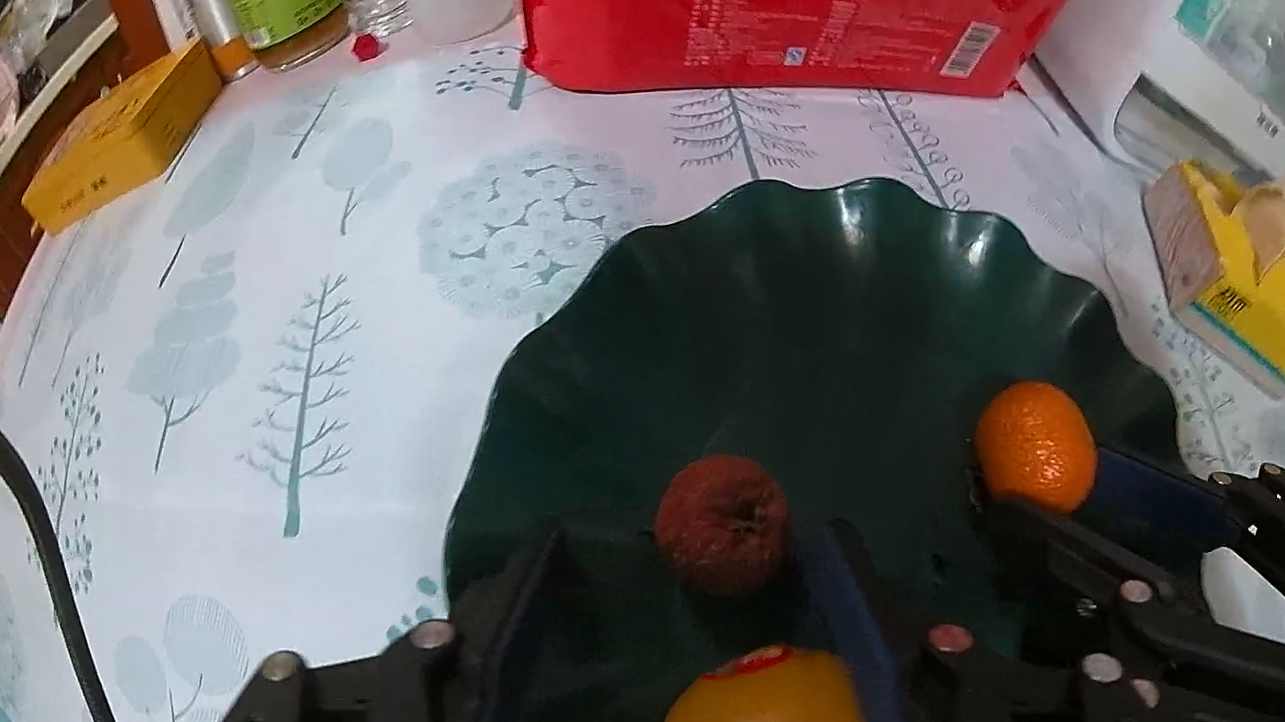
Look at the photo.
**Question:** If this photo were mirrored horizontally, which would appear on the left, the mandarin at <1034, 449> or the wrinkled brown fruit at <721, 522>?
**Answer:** The mandarin

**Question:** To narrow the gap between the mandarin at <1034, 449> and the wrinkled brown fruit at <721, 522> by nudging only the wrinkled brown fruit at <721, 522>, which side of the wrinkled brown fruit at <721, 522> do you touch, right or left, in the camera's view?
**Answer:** Left

